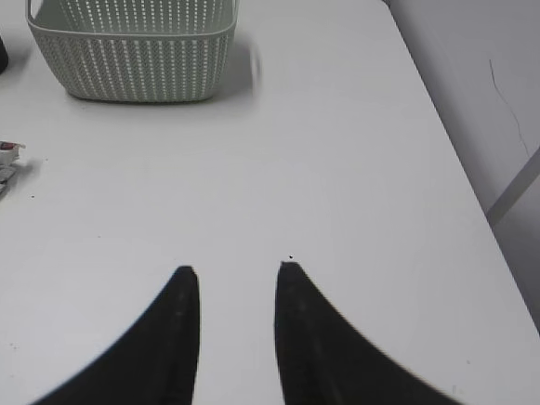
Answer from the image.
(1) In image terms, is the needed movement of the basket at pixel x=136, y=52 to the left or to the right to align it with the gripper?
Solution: Right
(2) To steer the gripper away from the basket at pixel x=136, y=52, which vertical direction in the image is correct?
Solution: Down
